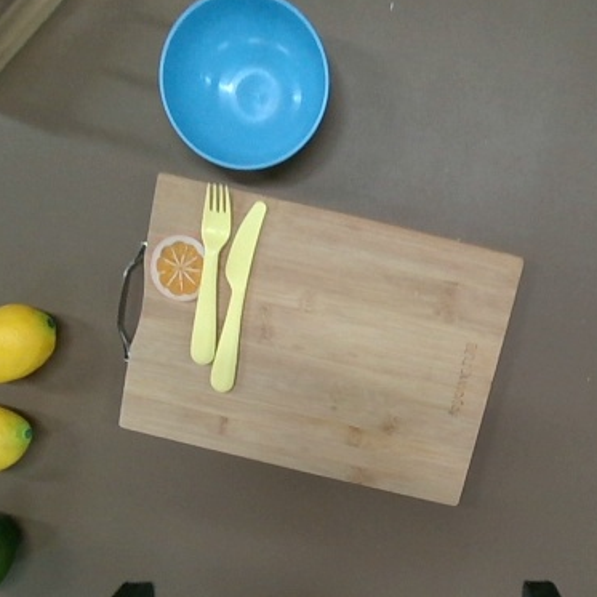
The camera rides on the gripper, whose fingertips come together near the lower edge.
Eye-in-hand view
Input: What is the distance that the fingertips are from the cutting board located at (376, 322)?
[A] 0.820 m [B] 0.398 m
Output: B
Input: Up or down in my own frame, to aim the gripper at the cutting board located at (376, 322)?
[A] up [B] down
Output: A
